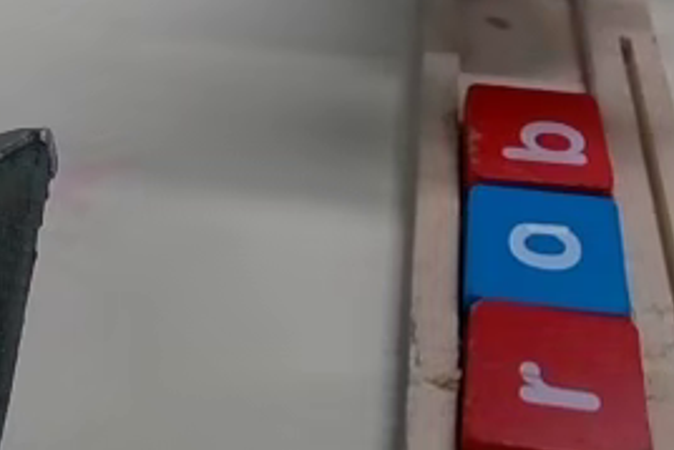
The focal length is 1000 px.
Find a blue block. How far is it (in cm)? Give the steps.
Position in the image: (539, 247)
Endpoints: (467, 247), (622, 252)
Apparent size = √((622 - 467)² + (252 - 247)²) = 155 px
Physical size ≈ 3.1 cm
Depth = focal length × physical size / apparent size = 1000 × 3.1 / 155 = 20.0 cm
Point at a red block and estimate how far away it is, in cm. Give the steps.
Position in the image: (557, 403)
Endpoints: (462, 387), (645, 410)
Apparent size = √((645 - 462)² + (410 - 387)²) = 184 px
Physical size ≈ 3.1 cm
Depth = focal length × physical size / apparent size = 1000 × 3.1 / 184 = 16.8 cm
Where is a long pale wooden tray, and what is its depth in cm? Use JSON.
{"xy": [557, 33], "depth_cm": 26.9}
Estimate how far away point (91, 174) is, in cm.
22.7
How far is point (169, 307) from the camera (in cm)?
19.8
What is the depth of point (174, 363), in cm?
18.7
